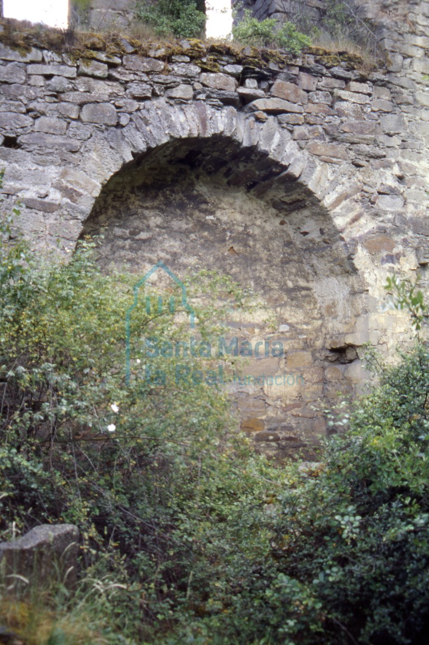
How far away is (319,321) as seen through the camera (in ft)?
17.7

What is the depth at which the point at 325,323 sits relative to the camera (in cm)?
536

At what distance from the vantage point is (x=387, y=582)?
2.34 meters

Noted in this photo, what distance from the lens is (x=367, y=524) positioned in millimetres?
2682

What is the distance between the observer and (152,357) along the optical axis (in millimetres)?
3209

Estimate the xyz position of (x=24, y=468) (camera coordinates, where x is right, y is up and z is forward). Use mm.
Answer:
(-877, -675, 2764)

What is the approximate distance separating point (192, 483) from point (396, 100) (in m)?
3.92

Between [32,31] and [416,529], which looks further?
[32,31]

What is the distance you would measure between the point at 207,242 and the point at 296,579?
330 cm

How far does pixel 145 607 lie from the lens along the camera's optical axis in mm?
2445

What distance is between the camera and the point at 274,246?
544cm

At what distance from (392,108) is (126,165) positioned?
251 centimetres

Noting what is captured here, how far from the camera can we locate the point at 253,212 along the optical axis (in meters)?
5.42

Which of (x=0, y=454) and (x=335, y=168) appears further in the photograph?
(x=335, y=168)

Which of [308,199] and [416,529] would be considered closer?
[416,529]

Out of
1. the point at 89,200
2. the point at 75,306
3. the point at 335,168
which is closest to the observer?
the point at 75,306

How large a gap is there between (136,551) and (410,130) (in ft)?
14.1

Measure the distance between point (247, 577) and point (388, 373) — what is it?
59.2 inches

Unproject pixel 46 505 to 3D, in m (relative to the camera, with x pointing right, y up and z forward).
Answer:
(-0.77, -0.84, 2.77)

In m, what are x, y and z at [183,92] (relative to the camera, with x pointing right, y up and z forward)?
(-0.24, 1.75, 4.57)

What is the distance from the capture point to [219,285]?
17.0ft

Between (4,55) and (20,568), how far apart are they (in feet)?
11.4

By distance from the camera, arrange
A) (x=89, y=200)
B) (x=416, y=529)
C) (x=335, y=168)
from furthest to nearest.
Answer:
(x=335, y=168)
(x=89, y=200)
(x=416, y=529)
